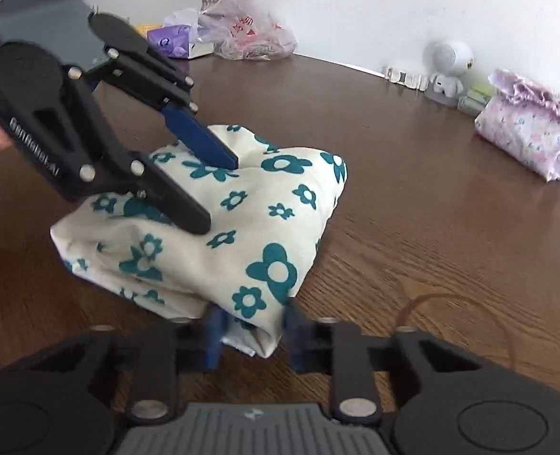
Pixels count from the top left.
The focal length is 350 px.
the wooden table at [422, 192] rearward offset from the folded floral cloth at [257, 234]: 140 mm
camera-to-spot at [330, 45] distance: 805 mm
the spot at [175, 209] distance to camera: 168 mm
distance from camera to the spot at [106, 359]: 73 mm
distance from camera to the spot at [33, 338]: 152 mm
